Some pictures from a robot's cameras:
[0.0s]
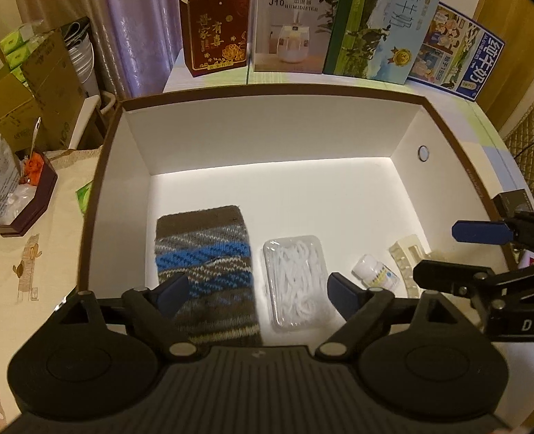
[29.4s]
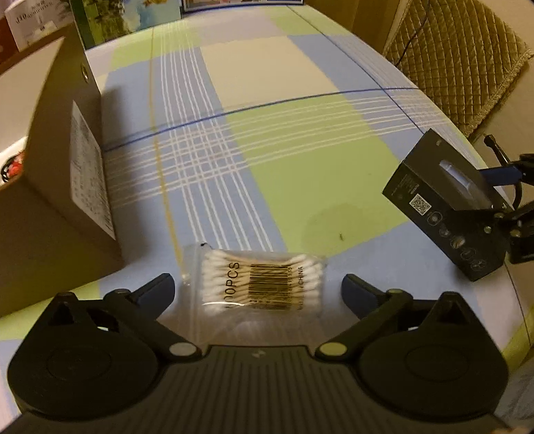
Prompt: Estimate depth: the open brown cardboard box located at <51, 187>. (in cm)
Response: 8.7 centimetres.

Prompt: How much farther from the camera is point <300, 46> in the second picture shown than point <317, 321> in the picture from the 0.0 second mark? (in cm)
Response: 11.1 centimetres.

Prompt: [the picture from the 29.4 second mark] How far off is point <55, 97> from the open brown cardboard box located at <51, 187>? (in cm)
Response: 7.1 centimetres.

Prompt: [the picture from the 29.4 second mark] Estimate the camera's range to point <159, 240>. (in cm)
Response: 18.0 centimetres.

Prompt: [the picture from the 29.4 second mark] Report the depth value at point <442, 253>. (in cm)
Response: 18.7 centimetres.

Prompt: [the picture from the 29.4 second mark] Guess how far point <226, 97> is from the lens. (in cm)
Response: 25.8 centimetres.

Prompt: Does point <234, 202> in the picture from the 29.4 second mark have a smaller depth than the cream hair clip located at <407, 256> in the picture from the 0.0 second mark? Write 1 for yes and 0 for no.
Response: 1

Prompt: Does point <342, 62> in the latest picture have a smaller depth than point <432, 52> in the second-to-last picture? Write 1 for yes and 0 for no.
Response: 1

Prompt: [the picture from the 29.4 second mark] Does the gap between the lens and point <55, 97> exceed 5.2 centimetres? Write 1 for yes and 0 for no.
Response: 1

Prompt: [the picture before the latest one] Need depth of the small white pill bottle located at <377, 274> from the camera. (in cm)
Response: 23.1 centimetres.

